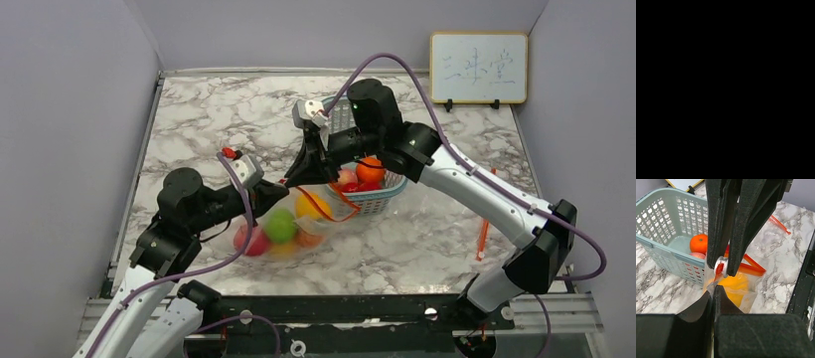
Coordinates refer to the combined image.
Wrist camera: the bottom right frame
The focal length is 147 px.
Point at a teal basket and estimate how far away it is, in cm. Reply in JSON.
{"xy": [647, 220], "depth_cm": 39.9}
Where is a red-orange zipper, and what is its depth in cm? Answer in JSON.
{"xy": [753, 267], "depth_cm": 17.3}
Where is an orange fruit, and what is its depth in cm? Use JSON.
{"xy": [699, 243], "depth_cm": 45.0}
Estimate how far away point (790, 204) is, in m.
0.682
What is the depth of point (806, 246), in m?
0.545
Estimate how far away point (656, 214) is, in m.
0.423
